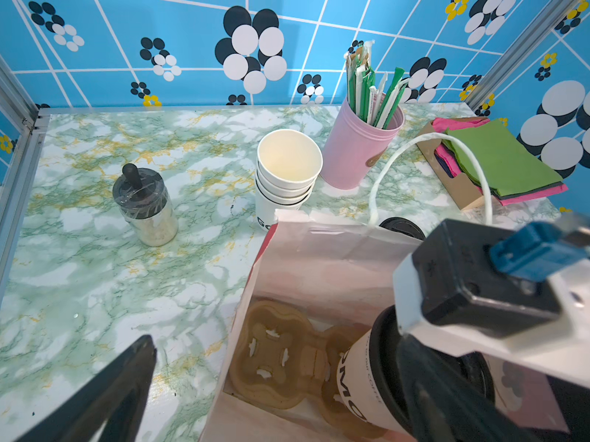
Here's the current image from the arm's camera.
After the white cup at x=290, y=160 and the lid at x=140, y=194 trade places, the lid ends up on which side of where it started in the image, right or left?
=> Right
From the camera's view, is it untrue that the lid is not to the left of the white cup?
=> Yes
